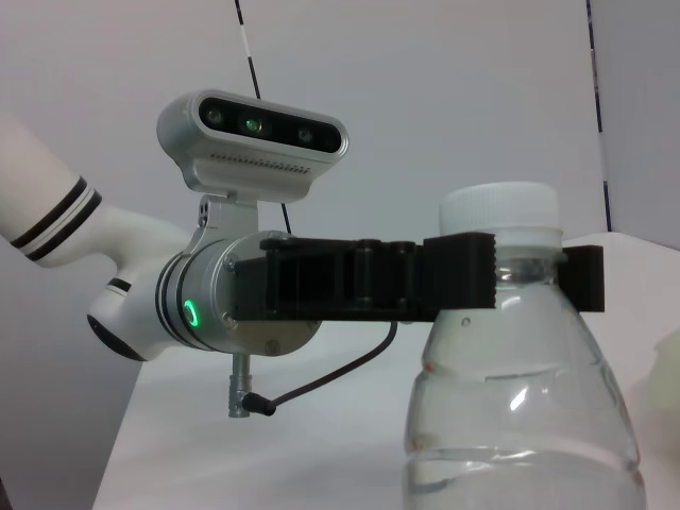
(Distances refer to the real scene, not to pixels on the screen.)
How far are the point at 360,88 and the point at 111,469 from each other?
474 millimetres

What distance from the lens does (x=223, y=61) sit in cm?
71.3

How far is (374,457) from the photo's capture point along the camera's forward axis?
0.445m

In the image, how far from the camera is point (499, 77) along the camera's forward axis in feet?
2.488

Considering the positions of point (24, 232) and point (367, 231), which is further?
point (367, 231)

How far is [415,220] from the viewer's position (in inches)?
31.23

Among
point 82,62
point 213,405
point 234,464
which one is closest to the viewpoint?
point 234,464

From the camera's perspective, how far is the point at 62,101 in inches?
27.62

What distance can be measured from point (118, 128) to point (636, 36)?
0.565 m

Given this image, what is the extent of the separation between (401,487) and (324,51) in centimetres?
49.5

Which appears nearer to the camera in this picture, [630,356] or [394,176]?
[630,356]

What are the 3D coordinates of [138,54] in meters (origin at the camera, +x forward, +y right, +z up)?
(0.700, -0.225, 0.218)

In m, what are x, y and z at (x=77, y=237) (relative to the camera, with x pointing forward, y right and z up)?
(0.374, -0.156, 0.011)

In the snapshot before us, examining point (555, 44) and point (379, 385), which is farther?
point (555, 44)

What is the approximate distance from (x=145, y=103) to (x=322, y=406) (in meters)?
0.400

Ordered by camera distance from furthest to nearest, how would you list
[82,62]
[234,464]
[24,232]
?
1. [82,62]
2. [234,464]
3. [24,232]

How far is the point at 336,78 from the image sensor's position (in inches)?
28.91

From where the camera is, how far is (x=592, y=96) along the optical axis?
77.9 cm

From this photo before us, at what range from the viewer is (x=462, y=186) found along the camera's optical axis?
0.788 meters

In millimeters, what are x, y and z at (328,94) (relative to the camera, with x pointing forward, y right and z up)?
(738, -21, 186)

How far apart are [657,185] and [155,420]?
573 mm

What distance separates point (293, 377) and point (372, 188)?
0.275 meters

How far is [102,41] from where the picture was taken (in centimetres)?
69.2
